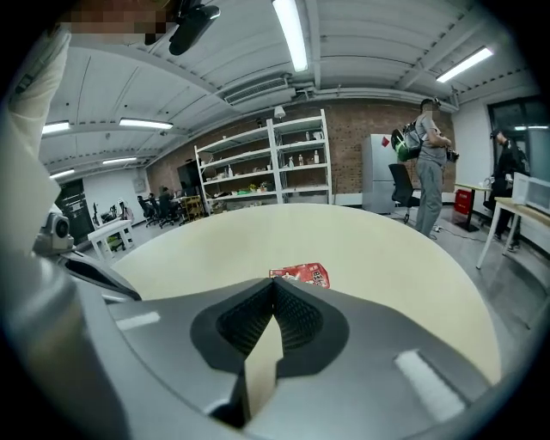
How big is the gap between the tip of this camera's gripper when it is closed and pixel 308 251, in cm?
21.1

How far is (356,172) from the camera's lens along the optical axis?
2.527m

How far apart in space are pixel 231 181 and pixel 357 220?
3380mm

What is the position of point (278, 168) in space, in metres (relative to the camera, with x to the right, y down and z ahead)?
(0.065, -0.891, 2.421)

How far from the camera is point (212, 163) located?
105.72 inches

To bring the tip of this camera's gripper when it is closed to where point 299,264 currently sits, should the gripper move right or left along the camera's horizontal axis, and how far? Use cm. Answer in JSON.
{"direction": "right", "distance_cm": 5.7}

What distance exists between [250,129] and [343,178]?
2.483 meters

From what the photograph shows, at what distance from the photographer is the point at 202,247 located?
37.7cm

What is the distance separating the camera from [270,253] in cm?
31.1

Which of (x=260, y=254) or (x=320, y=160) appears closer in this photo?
(x=260, y=254)

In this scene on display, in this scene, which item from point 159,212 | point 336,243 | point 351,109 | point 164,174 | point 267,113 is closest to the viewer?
point 336,243

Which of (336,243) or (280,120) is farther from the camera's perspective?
(280,120)

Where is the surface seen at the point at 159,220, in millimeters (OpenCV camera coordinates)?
(-4333, 224, 3929)

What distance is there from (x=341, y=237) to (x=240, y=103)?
3.097m

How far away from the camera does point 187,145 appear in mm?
3483

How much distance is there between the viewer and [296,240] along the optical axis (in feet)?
1.157

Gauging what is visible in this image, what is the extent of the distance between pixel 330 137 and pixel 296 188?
140.5cm

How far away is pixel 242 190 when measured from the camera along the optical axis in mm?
3029

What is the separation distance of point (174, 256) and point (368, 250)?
52.9 cm

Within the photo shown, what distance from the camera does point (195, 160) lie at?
120.06 inches

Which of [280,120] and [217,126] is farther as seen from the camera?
[217,126]

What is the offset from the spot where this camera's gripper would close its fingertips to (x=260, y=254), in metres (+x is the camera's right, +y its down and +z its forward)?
(-0.029, 0.046, 0.203)

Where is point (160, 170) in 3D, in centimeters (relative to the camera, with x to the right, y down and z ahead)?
(-479.4, -182.8, 423.7)

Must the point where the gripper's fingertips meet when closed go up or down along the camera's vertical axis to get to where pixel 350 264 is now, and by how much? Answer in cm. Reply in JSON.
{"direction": "down", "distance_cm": 4.6}

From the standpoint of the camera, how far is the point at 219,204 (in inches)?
122.95

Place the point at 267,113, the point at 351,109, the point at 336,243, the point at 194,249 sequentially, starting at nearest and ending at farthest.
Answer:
the point at 336,243, the point at 194,249, the point at 351,109, the point at 267,113

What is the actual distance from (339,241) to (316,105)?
3241 millimetres
